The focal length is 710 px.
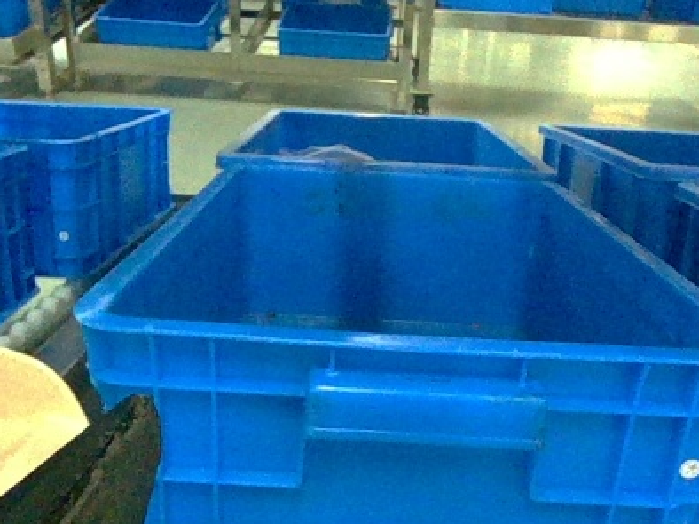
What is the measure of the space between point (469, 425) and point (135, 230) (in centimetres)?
76.6

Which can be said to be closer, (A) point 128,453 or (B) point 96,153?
(A) point 128,453

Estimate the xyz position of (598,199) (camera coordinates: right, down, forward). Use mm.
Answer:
(311, -77, 888)

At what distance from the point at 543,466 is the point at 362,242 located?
0.435 meters

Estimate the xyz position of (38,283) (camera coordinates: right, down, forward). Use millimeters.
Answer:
(-360, 25, 821)

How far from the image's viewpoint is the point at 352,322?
0.767 m

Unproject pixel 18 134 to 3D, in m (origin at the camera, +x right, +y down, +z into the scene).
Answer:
(-0.516, -0.199, 1.115)

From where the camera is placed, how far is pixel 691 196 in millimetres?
713

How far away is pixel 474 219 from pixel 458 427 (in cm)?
45.3

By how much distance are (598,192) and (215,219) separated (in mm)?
516

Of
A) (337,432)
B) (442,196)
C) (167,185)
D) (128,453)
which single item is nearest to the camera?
(128,453)

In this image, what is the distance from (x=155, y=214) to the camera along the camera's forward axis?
1.063 meters

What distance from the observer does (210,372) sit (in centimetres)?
31.2

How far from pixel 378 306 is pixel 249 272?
14.1 cm

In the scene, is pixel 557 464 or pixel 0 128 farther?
pixel 0 128

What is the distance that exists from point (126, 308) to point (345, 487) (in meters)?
0.137

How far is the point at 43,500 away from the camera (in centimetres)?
7.5

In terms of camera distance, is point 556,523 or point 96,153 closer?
point 556,523

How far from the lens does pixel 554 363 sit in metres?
0.307

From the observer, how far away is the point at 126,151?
93.1cm

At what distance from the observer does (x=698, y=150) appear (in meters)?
1.039

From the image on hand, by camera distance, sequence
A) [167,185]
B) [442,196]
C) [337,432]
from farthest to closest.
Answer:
[167,185], [442,196], [337,432]

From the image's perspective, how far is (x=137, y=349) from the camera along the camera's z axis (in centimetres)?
31.1
